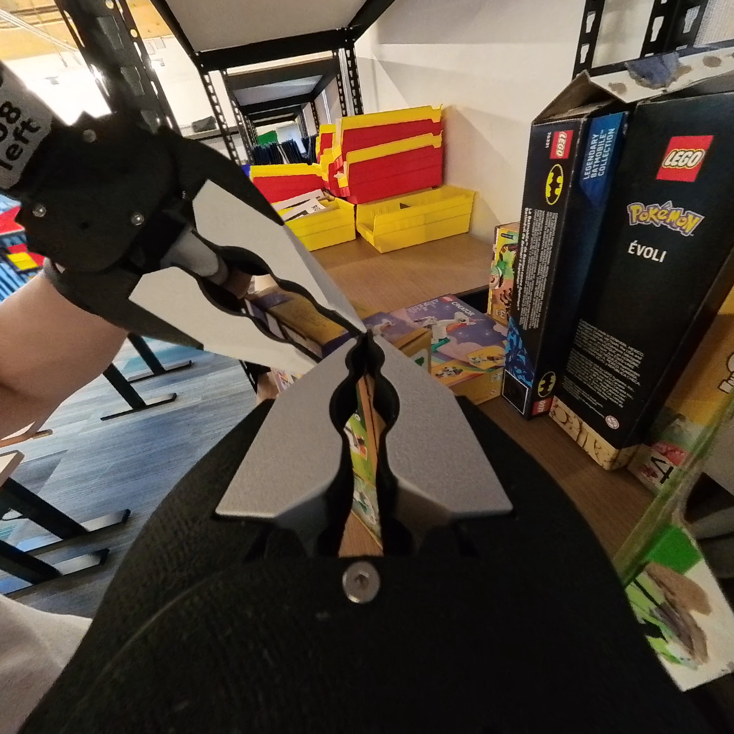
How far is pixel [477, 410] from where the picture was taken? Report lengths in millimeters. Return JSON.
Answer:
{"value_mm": 91}
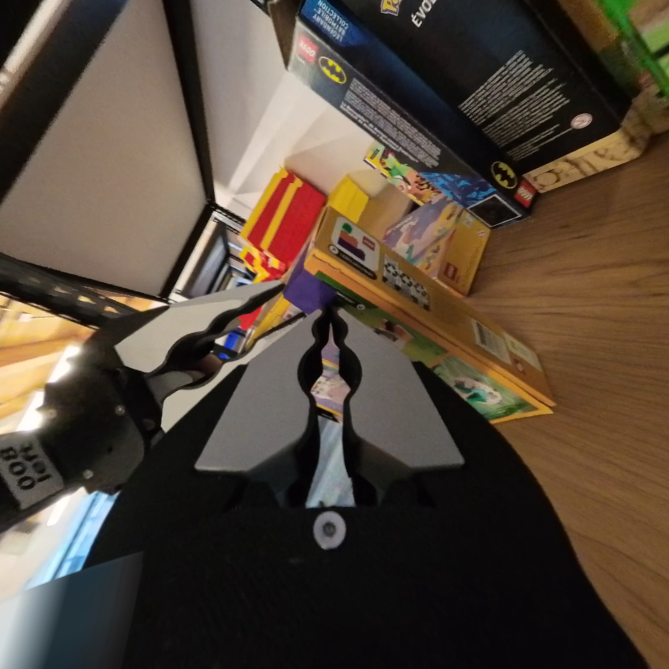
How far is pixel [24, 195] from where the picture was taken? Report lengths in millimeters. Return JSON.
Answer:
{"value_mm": 472}
